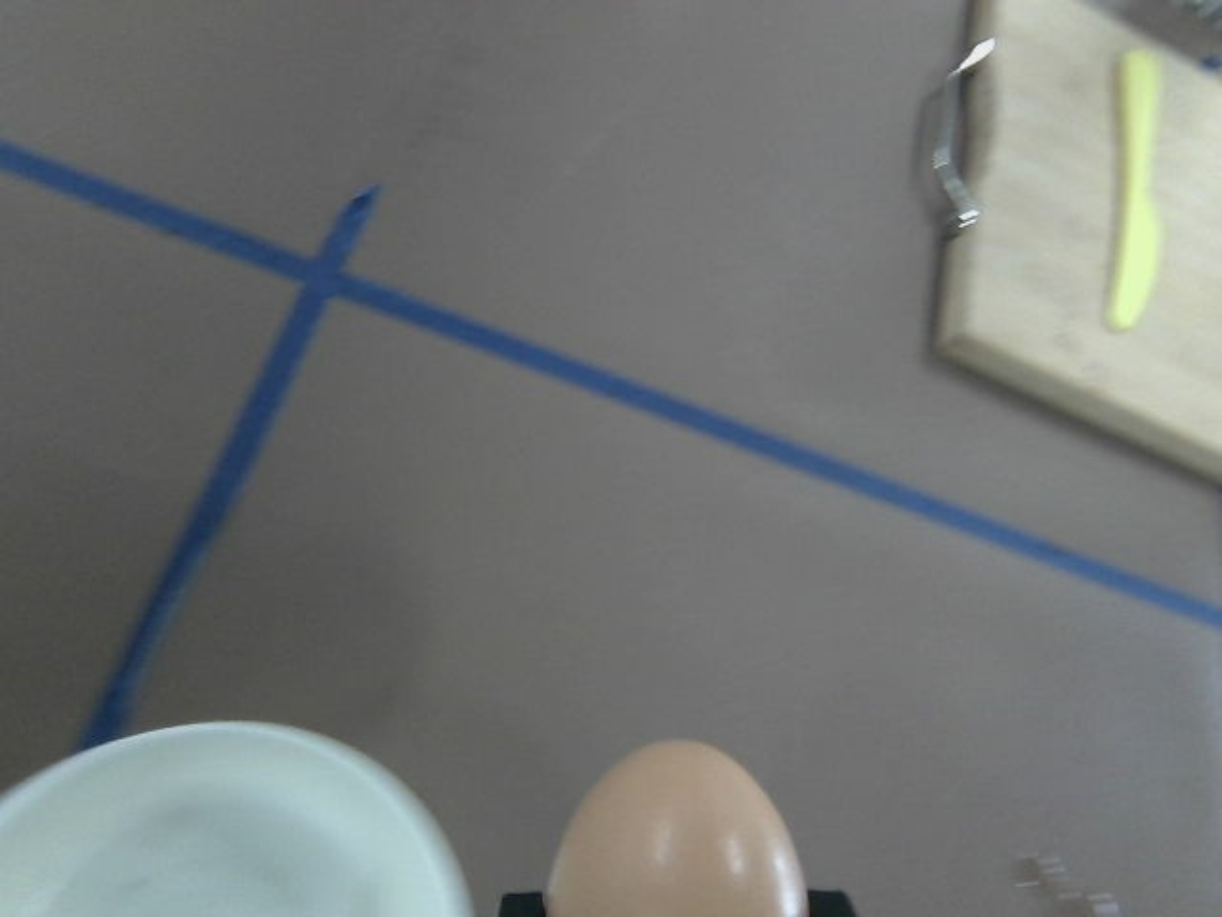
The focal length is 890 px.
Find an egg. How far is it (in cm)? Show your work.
Pixel: (676, 835)
Edge pixels: (568, 829), (785, 829)
Size in the image = 785 - 568 = 217 px
Physical size ≈ 4.0 cm
Distance = focal length · physical size / size in the image = 890 · 4.0 / 217 = 16.4 cm
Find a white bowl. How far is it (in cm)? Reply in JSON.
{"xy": [235, 820], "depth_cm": 24.4}
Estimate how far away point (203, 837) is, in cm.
24.1
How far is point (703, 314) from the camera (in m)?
0.395
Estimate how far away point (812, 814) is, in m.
0.337
